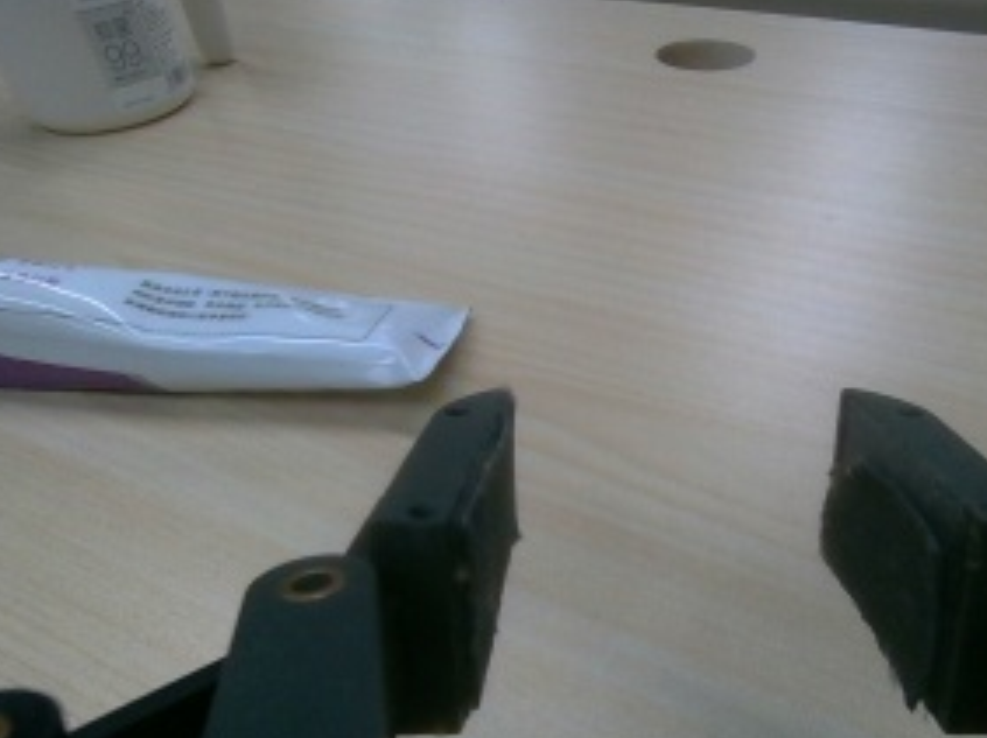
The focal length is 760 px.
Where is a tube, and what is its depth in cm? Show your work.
Location: (159, 327)
Edges: (160, 389), (167, 274)
Span in the image = √((167 - 160)² + (389 - 274)²) = 115 px
Real span ≈ 3.0 cm
Distance from the camera = focal length × real span / span in the image = 760 × 3.0 / 115 = 19.8 cm
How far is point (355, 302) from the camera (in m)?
0.192
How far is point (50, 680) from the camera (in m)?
0.137
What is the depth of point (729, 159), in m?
0.289
